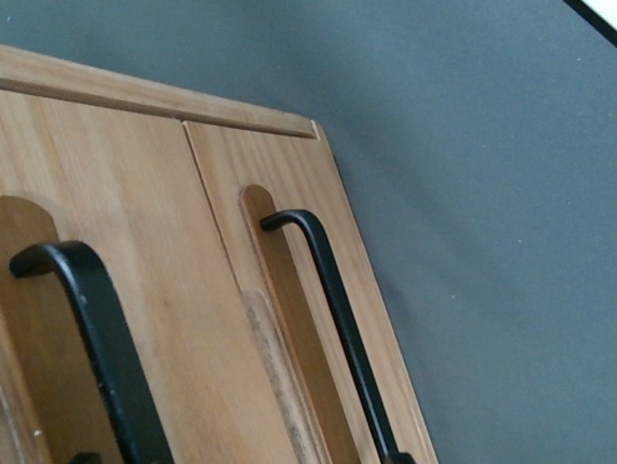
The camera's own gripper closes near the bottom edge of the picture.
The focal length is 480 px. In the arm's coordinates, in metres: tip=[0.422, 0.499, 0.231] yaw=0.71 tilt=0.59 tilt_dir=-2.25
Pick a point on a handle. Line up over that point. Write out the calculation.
Handle: at (73, 260)
Going straight down, the gripper lands at: (239, 461)
Error right in the image ≈ -0.034 m
Error up in the image ≈ 0.066 m
Image right, in the arm's axes = (cos(yaw), sin(yaw)) = (cos(0.71), sin(0.71)) = (0.758, 0.652)
Image up, in the arm's axes = (-sin(yaw), cos(yaw)) = (-0.652, 0.758)
Move = error right × image right + error up × image up = -0.034 × (0.758, 0.652) + 0.066 × (-0.652, 0.758) = (-0.069, 0.028) m
Target = tip + move = (0.422, 0.499) + (-0.069, 0.028) = (0.353, 0.527) m
Length of the move = √((-0.069)² + 0.028²) = 0.074 m
Lined up before moving (within 0.02 m)? 0.074 ≥ 0.02, so no
